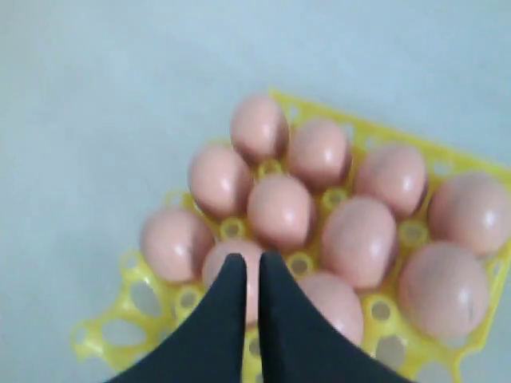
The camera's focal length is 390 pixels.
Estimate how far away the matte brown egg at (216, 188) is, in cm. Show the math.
Real size ≈ 4.7 cm
Edges: (209, 216), (229, 146)
Size in the image = √((229 − 209)² + (216 − 146)²) = 73 px
Distance = focal length × real size ÷ size in the image = 390 × 4.7 ÷ 73 = 25.1 cm
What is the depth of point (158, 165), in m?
0.353
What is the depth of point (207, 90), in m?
0.390
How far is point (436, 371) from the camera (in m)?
0.218
